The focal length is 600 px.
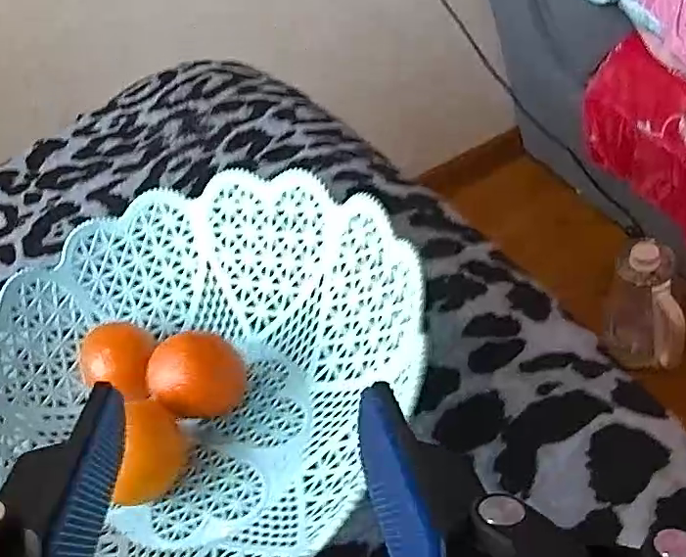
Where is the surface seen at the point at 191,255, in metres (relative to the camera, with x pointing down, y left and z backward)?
(-0.011, 0.074, -0.290)

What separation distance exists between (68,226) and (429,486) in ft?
1.237

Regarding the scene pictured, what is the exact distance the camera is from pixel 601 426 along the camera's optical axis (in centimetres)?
19.3

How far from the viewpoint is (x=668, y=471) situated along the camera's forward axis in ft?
0.568

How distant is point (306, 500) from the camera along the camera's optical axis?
19.8 cm

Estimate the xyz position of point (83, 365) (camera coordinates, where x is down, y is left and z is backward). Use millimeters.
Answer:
(40, 114, -250)

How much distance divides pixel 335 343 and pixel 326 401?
0.025 meters

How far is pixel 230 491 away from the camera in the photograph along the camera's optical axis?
0.710 feet

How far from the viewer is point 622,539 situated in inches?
6.33

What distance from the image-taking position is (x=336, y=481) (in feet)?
0.645

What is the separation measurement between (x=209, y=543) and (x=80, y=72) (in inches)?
45.11

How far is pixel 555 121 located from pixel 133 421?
1304 millimetres

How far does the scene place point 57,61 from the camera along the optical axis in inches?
42.08

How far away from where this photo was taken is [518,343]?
23.1 centimetres

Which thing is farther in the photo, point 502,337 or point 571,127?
point 571,127

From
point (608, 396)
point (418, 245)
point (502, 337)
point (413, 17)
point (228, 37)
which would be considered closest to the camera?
point (608, 396)

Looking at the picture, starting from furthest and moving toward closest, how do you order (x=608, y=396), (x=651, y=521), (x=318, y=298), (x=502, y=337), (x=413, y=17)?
(x=413, y=17)
(x=318, y=298)
(x=502, y=337)
(x=608, y=396)
(x=651, y=521)

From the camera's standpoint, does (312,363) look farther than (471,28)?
No

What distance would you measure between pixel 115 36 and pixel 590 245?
1.076m

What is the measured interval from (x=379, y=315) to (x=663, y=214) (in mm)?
1013

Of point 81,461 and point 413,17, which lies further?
point 413,17

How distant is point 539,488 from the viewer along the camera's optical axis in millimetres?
186

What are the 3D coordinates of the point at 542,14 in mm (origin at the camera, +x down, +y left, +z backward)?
(-537, -438, -1131)
